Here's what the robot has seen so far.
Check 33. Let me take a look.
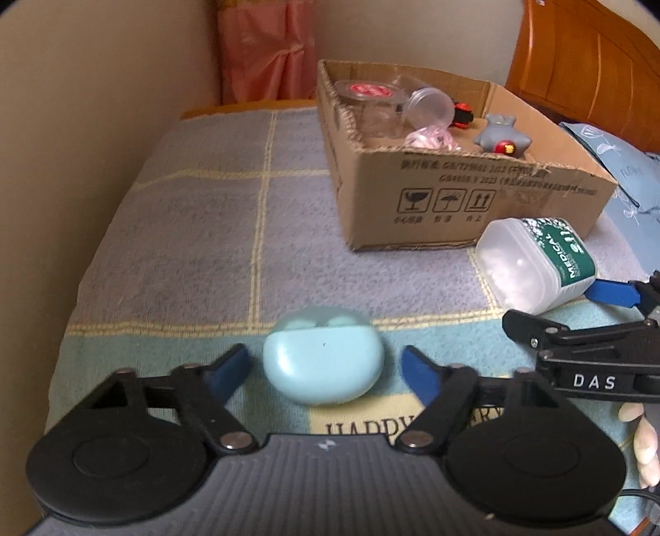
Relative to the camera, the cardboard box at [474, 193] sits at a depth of 172 millimeters.
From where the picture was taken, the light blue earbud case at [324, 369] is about 129 millimeters away.
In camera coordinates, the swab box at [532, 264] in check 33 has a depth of 151 millimeters.
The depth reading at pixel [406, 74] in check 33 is 316 millimeters.
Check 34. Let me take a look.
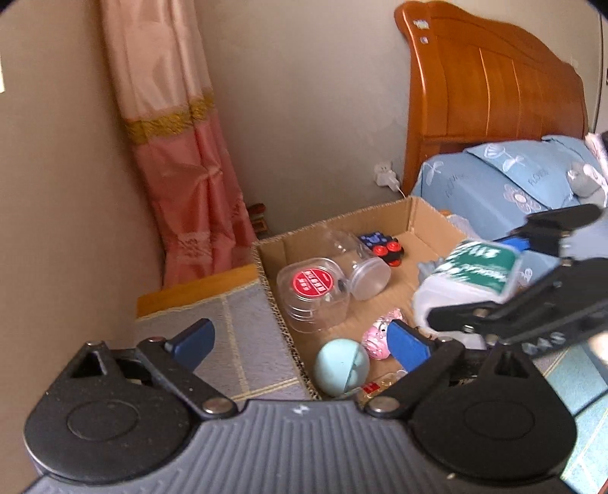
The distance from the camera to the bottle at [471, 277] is 165 millimeters.
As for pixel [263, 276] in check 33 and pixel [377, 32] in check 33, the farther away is pixel [377, 32] in check 33.
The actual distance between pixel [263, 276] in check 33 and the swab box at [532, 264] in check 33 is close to 165 millimeters.
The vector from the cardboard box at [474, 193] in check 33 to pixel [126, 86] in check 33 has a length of 410 millimeters.
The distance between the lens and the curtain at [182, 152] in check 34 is 560 millimeters.
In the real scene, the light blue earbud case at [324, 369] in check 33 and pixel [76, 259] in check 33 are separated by 278 millimeters, point to point.
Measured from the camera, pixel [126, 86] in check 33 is 272 millimeters away.
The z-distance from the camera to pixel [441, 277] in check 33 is 195 millimeters.
